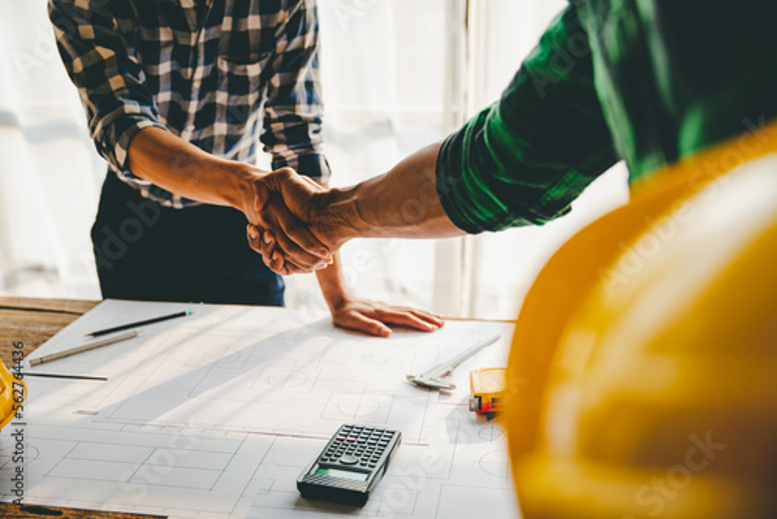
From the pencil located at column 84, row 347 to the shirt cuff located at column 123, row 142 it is 1.1 feet.
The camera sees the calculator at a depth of 3.7 feet.
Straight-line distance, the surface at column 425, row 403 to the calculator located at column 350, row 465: 0.6 feet.
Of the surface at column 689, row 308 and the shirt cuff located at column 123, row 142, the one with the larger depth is the shirt cuff located at column 123, row 142.
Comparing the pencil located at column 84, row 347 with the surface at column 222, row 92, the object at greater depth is the surface at column 222, row 92.
